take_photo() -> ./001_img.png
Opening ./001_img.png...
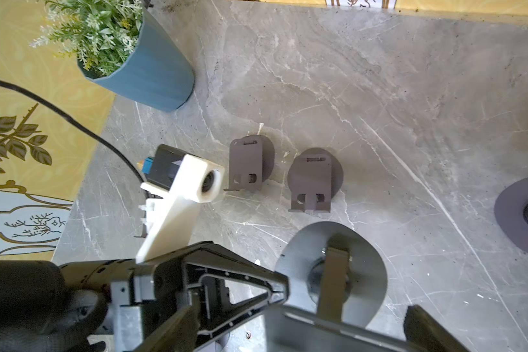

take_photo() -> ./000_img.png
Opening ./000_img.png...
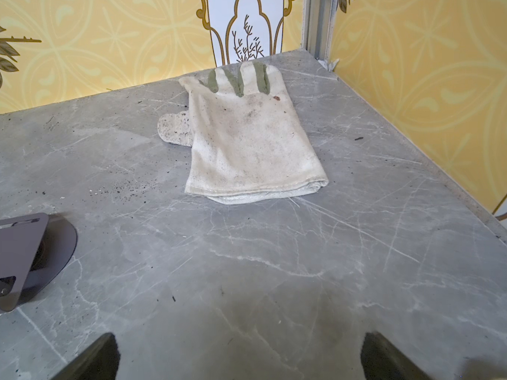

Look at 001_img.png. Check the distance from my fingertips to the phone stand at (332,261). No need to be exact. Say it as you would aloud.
six centimetres
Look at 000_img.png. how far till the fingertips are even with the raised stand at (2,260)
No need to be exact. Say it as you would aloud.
ten centimetres
